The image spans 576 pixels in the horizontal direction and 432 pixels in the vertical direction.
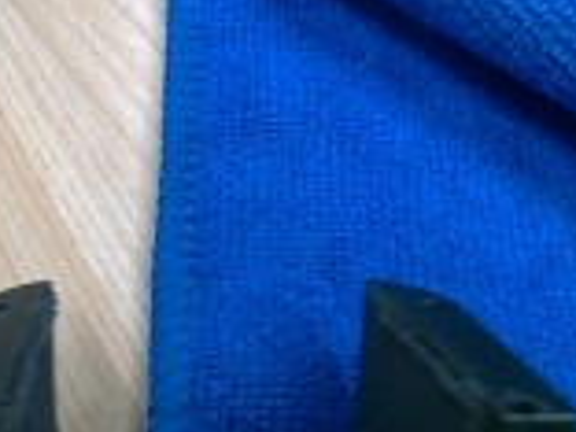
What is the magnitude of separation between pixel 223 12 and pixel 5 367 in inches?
3.62

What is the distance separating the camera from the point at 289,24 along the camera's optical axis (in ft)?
0.49

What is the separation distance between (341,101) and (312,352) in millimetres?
46

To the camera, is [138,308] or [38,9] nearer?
[138,308]

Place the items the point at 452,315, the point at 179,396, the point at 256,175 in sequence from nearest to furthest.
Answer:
the point at 452,315 → the point at 179,396 → the point at 256,175

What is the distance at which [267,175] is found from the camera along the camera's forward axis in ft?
0.43

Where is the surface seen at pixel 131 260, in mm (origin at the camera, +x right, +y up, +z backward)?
(-24, -7, -120)

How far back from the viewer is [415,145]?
0.14 metres

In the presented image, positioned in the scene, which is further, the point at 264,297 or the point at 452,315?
the point at 264,297

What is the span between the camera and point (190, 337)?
0.376 ft

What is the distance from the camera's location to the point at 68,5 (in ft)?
0.47

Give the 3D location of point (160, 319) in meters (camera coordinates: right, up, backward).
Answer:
(-0.019, -0.015, -0.115)

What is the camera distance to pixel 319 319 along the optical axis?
0.12 m

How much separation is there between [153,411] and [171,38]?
67 mm

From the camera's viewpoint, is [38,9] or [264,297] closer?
[264,297]

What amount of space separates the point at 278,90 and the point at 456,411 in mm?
79

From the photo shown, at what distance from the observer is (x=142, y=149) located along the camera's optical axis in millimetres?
130

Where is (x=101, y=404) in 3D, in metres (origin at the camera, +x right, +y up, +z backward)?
(-0.026, -0.026, -0.108)

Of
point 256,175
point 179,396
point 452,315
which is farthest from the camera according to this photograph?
point 256,175

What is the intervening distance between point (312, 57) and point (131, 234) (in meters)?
0.05

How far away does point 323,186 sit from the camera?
0.13 metres

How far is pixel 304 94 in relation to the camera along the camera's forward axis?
141 millimetres
